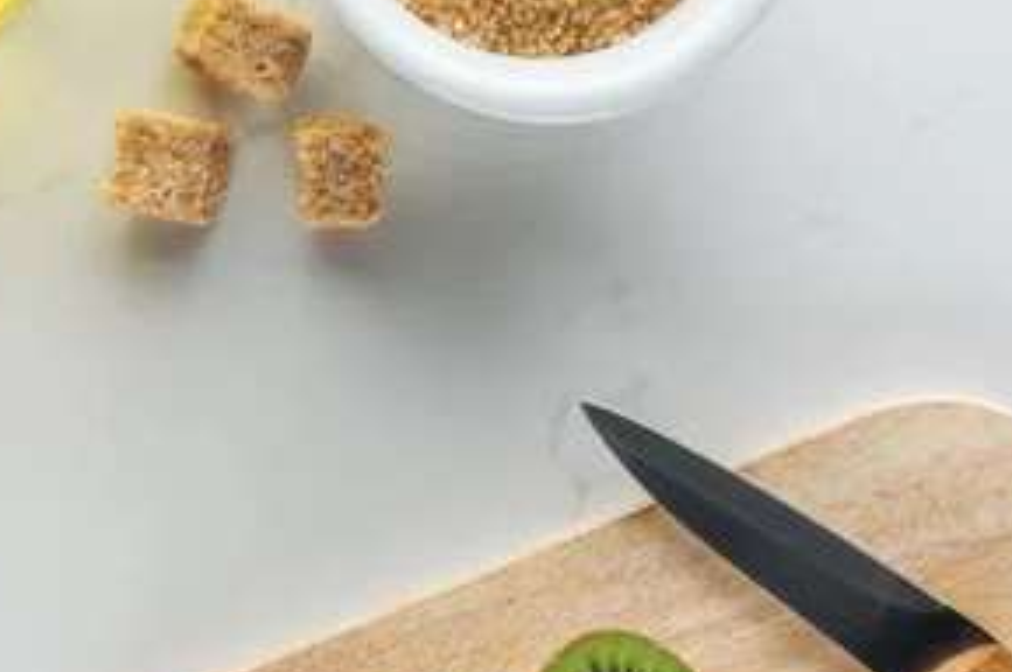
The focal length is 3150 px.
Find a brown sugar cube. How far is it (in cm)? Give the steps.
Location: (169, 169)
Opposite edges: (117, 155), (229, 183)
Span in the image = √((229 - 117)² + (183 - 155)²) = 115 px
Physical span ≈ 2.4 cm
Depth = focal length × physical span / span in the image = 3150 × 2.4 / 115 = 65.7 cm
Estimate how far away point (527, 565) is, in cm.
68.1
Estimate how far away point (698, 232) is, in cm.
69.2
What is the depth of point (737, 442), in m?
0.692
